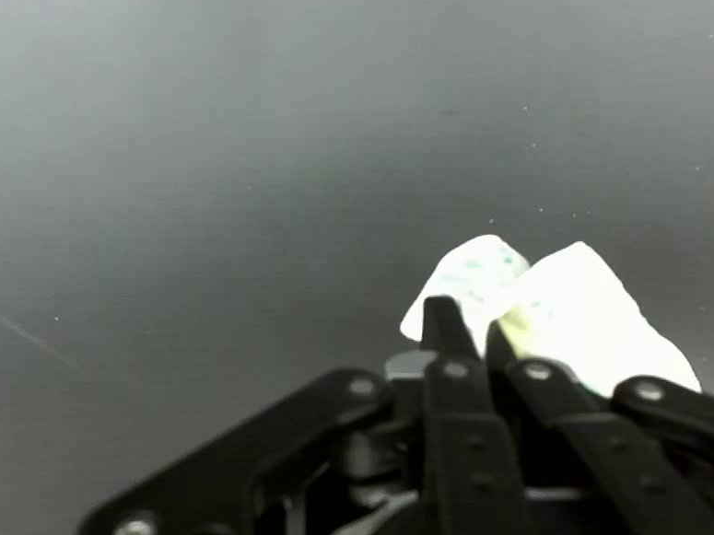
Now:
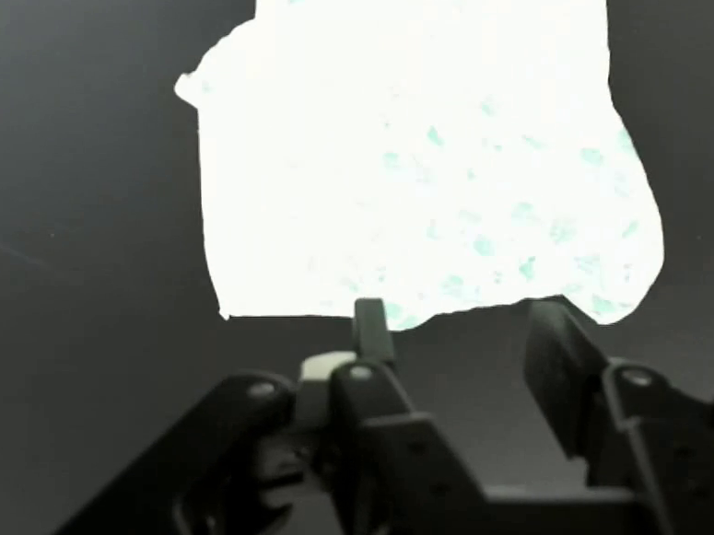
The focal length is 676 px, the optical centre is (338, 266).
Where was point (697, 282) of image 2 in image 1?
hidden
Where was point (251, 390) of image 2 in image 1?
on the gripper
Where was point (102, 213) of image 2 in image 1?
[105, 304]
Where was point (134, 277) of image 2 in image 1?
[125, 364]
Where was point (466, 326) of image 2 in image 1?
hidden
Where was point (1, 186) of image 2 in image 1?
[17, 270]
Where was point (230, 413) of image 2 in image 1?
on the gripper
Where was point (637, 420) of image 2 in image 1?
on the gripper
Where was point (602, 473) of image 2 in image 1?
on the gripper
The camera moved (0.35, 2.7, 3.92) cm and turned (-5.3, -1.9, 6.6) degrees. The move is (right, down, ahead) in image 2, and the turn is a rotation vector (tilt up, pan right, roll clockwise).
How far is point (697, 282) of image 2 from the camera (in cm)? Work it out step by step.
In image 1: hidden, so can't triangulate
Estimated depth ≈ 33.2 cm
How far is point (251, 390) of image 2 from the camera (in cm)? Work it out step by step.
In image 1: it moves with the camera, so can't triangulate
Estimated depth ≈ 11.7 cm
